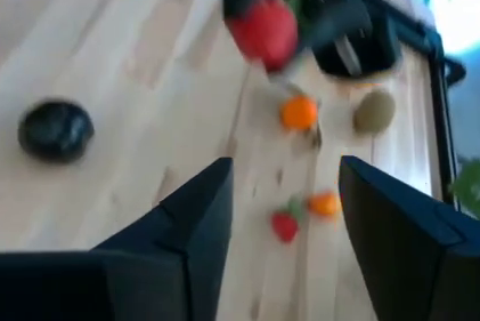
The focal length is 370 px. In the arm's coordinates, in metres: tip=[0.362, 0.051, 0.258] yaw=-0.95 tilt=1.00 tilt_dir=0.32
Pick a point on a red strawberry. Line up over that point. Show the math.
Red strawberry: pixel (285, 225)
Going straight down, the gripper lands at: (138, 291)
Error right in the picture: about 0.137 m
Error up in the picture: about 0.070 m
Picture right, in the arm's axes = (cos(yaw), sin(yaw)) = (cos(-0.95), sin(-0.95)) = (0.582, -0.813)
Picture up, in the arm's axes = (-sin(yaw), cos(yaw)) = (0.813, 0.582)
Move = error right * picture right + error up * picture up = 0.137 * (0.582, -0.813) + 0.070 * (0.813, 0.582) = (0.137, -0.071) m
New position = tip + move = (0.362, 0.051) + (0.137, -0.071) = (0.499, -0.020) m
Distance to move = sqrt(0.137^2 + (-0.071)^2) = 0.154 m
Lined up before the move (within 0.02 m)? 0.154 >= 0.02, so no
